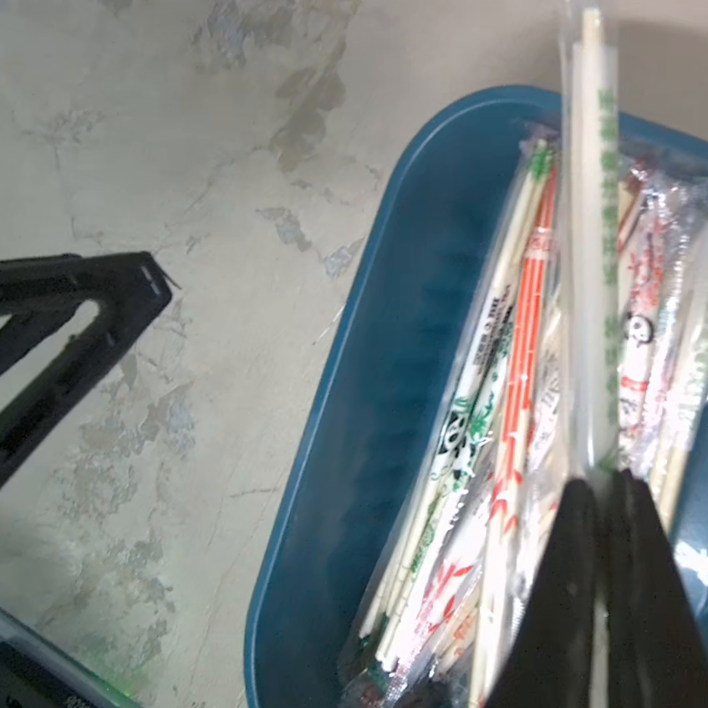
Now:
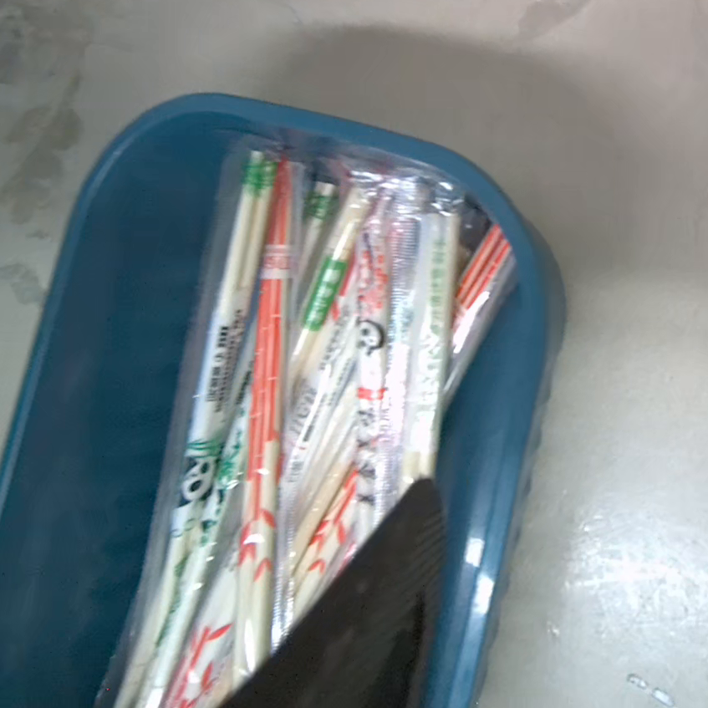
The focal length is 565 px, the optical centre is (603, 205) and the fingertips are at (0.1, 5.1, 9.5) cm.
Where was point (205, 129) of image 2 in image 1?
[510, 117]
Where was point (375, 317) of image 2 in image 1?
[648, 313]
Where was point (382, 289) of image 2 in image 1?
[657, 288]
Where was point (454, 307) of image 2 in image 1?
out of view
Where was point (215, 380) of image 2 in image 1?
[482, 346]
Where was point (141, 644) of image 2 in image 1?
[391, 565]
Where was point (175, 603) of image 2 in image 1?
[427, 537]
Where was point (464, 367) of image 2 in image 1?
out of view
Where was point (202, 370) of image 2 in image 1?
[473, 336]
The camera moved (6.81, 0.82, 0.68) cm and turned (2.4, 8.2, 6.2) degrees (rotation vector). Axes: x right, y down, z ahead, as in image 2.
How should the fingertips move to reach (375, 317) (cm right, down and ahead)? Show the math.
Same point in image 1: (648, 313)
Lens distortion: small
With the camera's turn undone = (648, 313) rotated by (-2.4, -8.2, -6.2) degrees = (580, 336)
Disparity in x = 580 - 375 = 205 px
Pixels from centre = 580 - 603 = -23 px
Depth = (focal length * move right - pixels from centre * move ahead) / disparity = (565 * 6.81 - (-23) * 0.68) / 205 = (3847.65 - (-15.64)) / 205 = 3863.29 / 205 = 18.8 cm
Right of the camera: about -7.6 cm
Down from the camera: about 3.5 cm
From the fingertips = (right, down, depth) - fingertips = (-7.6, 3.5, 18.8) - (0.1, 5.1, 9.5) = (-7.7, -1.6, 9.3) cm
Between the fingers? no
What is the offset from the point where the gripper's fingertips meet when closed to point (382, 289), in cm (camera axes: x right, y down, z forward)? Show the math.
Same point in image 1: (657, 288)
Lens distortion: small
With the camera's turn undone = (657, 288) rotated by (-2.4, -8.2, -6.2) degrees = (586, 310)
Disparity in x = 586 - 382 = 204 px
Pixels from centre = 586 - 603 = -17 px
Depth = (focal length * move right - pixels from centre * move ahead) / disparity = (565 * 6.81 - (-17) * 0.68) / 204 = (3847.65 - (-11.56)) / 204 = 3859.21 / 204 = 18.9 cm
Right of the camera: about -7.4 cm
Down from the camera: about 2.6 cm
From the fingertips = (right, down, depth) - fingertips = (-7.4, 2.6, 18.9) - (0.1, 5.1, 9.5) = (-7.5, -2.5, 9.4) cm
Between the fingers? no
